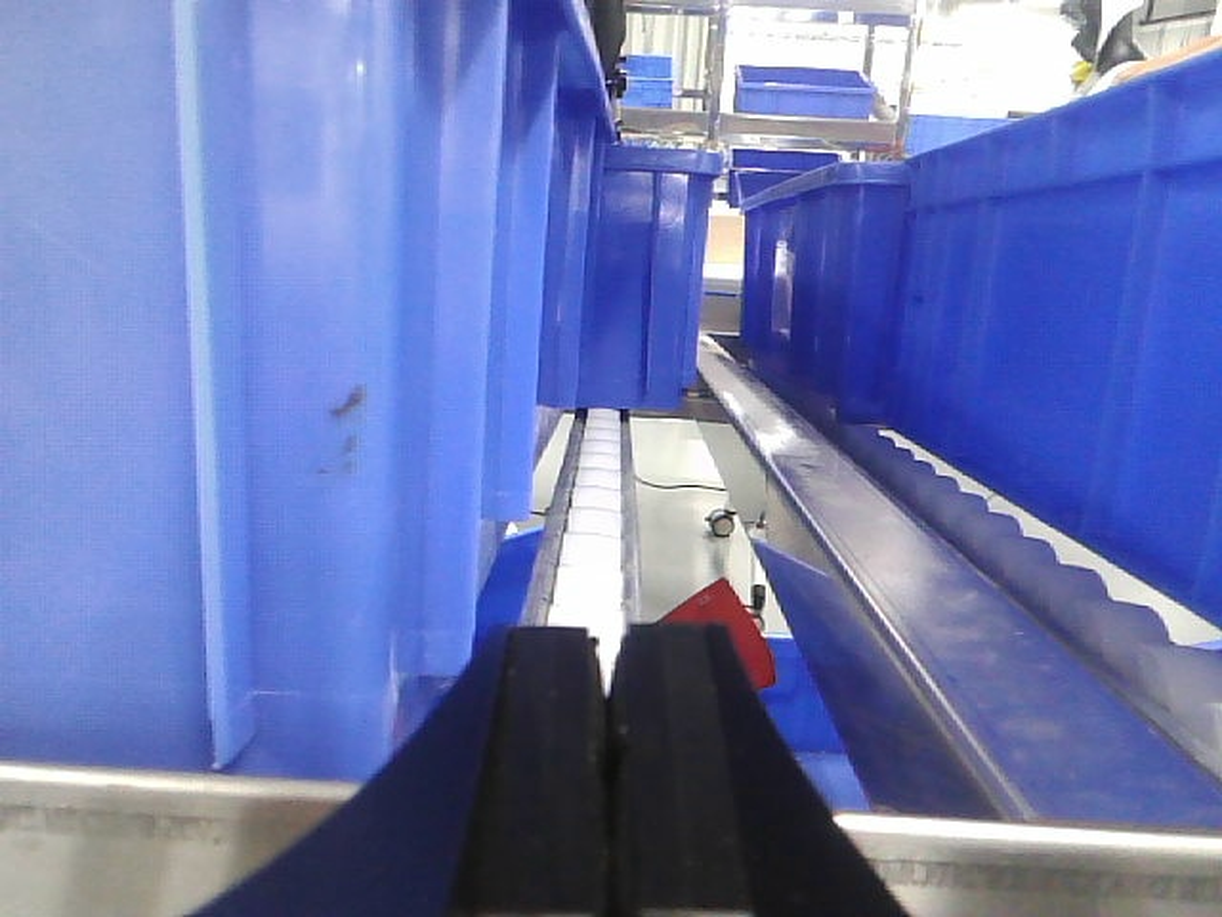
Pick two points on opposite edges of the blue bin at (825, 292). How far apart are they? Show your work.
Real size: about 15.4 cm
Opposite edges: (825, 169), (825, 396)
Apparent size = 396 - 169 = 227 px
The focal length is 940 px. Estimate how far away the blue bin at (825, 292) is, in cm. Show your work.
Distance = focal length * real size / apparent size = 940 * 15.4 / 227 = 63.8 cm
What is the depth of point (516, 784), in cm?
8.2
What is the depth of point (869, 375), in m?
0.611
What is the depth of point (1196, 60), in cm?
30.8
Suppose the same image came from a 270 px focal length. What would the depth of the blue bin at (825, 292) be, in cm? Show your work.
Distance = focal length * real size / apparent size = 270 * 15.4 / 227 = 18.3 cm
